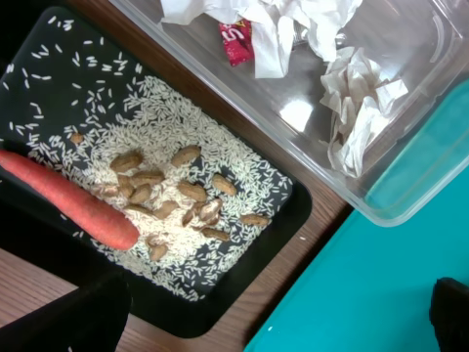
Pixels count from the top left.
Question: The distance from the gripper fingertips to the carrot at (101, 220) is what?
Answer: 23 cm

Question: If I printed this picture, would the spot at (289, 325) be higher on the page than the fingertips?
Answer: no

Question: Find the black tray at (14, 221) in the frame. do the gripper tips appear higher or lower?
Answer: lower

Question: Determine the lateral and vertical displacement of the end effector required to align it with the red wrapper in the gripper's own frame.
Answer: 3 cm to the left and 7 cm up

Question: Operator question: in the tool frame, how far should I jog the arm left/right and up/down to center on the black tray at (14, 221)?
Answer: 23 cm to the left and 8 cm down

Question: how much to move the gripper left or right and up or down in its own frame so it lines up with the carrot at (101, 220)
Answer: 15 cm to the left and 8 cm down

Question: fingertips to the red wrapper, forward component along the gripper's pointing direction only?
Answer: 18 cm

